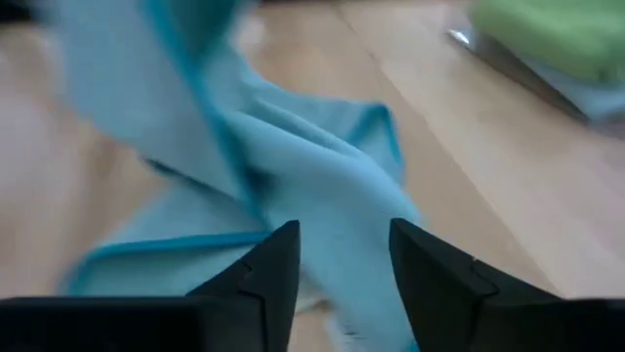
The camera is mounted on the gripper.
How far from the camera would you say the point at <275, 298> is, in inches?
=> Somewhere near 2.8 in.
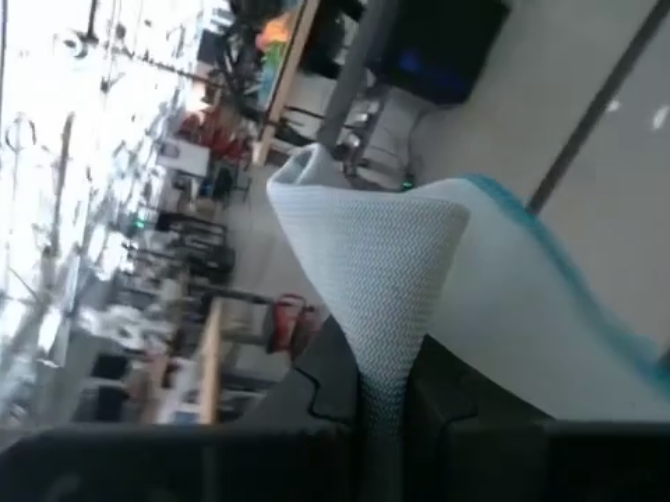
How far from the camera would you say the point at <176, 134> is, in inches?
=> Somewhere near 189.2 in.
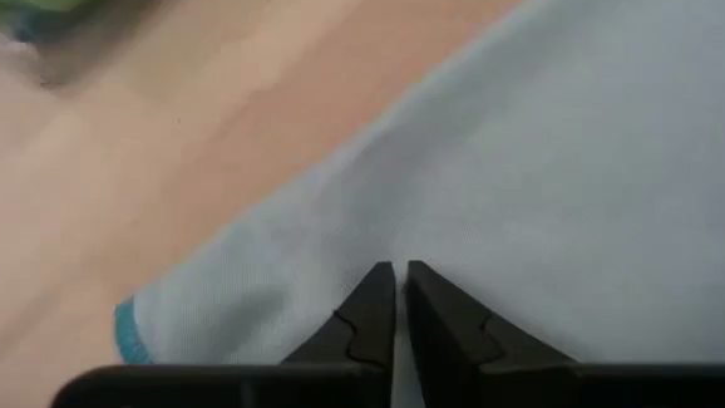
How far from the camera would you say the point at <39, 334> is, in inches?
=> Somewhere near 5.5 in.
